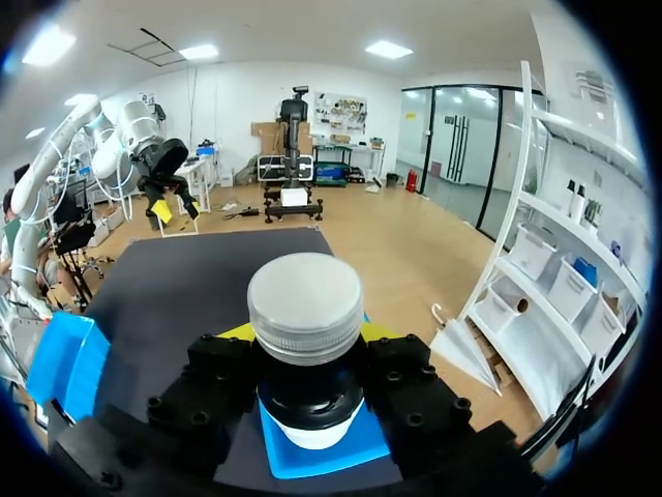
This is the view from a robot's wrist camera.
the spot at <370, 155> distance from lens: 4.3 m
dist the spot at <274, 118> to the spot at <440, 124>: 3.0 m
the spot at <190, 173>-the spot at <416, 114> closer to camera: the spot at <190, 173>
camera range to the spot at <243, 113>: 3.3 m
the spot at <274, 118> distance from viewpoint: 3.5 m
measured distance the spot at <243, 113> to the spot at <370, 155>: 2.7 m
